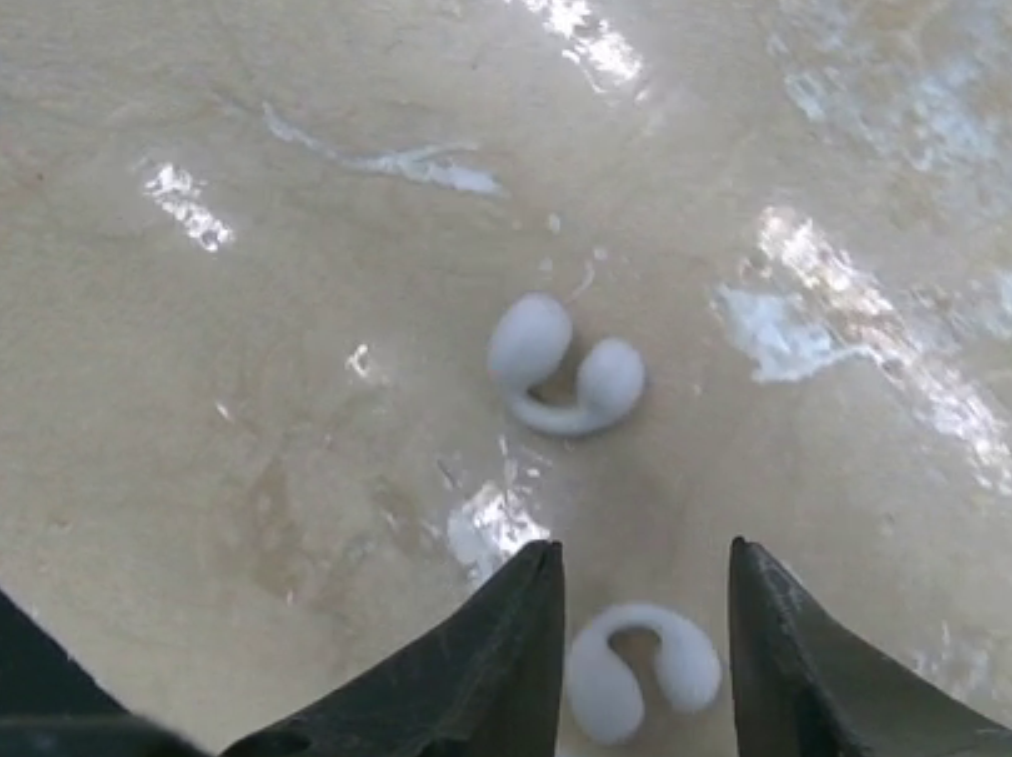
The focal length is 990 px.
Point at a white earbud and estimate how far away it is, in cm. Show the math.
Position in the image: (528, 343)
Edges: (492, 333), (627, 414)
Apparent size = √((627 − 492)² + (414 − 333)²) = 157 px
Physical size ≈ 2.7 cm
Distance from the camera = focal length × physical size ÷ apparent size = 990 × 2.7 ÷ 157 = 17.0 cm
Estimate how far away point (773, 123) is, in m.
0.177
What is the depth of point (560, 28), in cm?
17.7
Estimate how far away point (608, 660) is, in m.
0.183
